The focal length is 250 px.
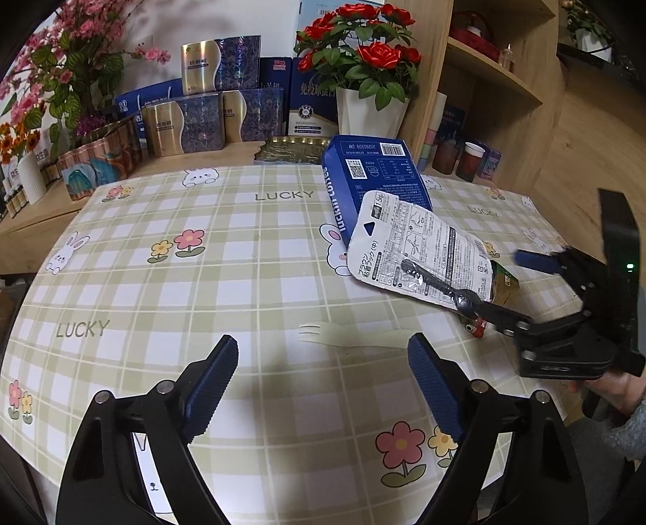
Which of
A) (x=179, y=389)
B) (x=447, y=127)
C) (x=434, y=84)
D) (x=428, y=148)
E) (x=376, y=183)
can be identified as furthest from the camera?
(x=447, y=127)

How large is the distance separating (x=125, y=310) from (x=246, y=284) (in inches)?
5.53

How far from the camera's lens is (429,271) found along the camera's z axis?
0.776 ft

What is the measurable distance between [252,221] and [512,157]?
2.736 ft

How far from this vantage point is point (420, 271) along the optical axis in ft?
0.771

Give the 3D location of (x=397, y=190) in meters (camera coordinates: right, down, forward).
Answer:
(0.091, -0.093, 0.278)

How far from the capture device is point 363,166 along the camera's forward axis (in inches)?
10.68

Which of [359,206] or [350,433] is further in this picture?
[359,206]

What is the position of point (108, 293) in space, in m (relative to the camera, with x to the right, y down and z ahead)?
(-0.246, 0.029, 0.208)

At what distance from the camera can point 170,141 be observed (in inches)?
20.95

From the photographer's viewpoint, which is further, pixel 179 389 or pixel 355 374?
pixel 355 374

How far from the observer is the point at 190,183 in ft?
1.267

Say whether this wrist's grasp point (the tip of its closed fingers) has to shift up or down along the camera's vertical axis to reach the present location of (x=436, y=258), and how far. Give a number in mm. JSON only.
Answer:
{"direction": "up", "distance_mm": 45}

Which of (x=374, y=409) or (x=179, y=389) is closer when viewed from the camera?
(x=179, y=389)

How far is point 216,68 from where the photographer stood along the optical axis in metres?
0.443

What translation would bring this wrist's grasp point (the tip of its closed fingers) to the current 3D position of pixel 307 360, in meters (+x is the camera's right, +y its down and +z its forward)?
(-0.011, 0.041, 0.066)

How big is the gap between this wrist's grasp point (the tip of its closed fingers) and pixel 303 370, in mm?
77

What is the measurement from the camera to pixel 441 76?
0.613m

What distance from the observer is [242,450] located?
0.449 feet

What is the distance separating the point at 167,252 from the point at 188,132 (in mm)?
466

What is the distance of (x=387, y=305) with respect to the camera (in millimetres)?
246

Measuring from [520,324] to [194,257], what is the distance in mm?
325

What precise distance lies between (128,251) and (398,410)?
356 mm

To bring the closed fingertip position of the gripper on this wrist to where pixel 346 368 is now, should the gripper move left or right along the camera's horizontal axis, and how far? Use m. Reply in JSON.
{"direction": "right", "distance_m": 0.022}

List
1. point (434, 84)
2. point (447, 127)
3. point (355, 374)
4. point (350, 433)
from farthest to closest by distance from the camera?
point (447, 127)
point (434, 84)
point (355, 374)
point (350, 433)

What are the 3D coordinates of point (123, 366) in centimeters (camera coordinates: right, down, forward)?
(-17.9, 8.9, 15.9)

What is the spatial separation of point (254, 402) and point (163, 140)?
704 mm
